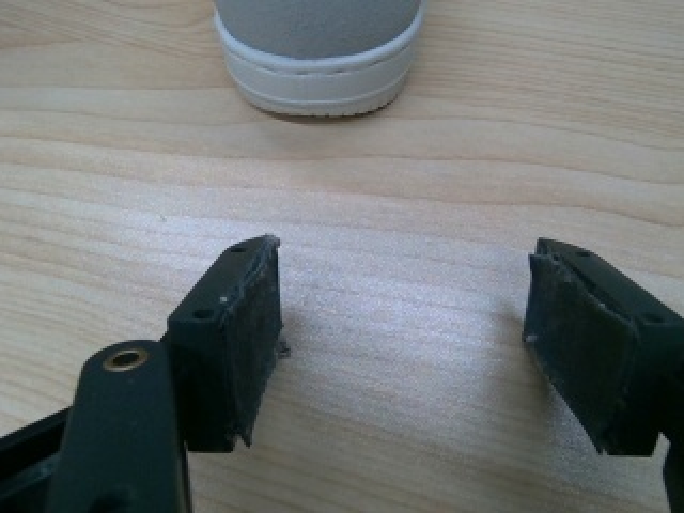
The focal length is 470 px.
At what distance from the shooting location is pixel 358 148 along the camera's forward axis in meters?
0.134

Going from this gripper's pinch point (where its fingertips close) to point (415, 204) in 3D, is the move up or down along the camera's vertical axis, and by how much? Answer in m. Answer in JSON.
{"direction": "up", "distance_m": 0.020}

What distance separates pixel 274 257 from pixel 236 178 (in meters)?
0.048

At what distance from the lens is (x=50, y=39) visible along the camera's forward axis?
0.534 ft

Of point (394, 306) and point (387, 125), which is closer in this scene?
point (394, 306)

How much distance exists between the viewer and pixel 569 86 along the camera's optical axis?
5.66 inches

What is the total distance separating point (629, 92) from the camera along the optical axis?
142 millimetres

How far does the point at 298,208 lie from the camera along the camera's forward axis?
0.125 metres

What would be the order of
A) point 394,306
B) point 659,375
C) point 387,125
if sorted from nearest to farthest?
point 659,375, point 394,306, point 387,125

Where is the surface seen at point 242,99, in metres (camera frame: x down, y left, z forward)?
(-0.049, 0.031, 0.146)

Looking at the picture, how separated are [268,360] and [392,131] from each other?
0.081 meters

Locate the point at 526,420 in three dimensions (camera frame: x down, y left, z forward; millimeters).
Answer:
(35, -39, 96)

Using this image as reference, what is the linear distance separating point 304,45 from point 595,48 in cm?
10.3

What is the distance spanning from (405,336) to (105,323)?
70mm

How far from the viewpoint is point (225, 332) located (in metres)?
0.066

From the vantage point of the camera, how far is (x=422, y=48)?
15.5 cm

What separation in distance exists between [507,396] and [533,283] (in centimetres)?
2.7

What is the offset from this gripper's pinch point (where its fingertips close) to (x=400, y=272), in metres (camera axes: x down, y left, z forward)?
(-0.002, 0.000, 0.003)

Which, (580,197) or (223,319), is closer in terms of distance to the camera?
(223,319)

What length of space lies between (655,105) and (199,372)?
15.2cm

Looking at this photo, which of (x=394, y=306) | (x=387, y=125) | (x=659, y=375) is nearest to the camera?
(x=659, y=375)

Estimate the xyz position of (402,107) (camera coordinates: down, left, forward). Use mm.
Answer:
(-46, -19, 142)

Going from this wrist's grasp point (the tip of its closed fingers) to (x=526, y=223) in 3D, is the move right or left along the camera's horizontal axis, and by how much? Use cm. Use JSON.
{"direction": "right", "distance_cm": 3.4}

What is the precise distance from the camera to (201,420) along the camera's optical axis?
0.227 ft

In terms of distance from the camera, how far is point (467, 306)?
109mm

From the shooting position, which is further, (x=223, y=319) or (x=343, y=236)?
(x=343, y=236)

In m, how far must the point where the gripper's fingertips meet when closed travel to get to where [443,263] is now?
0.012
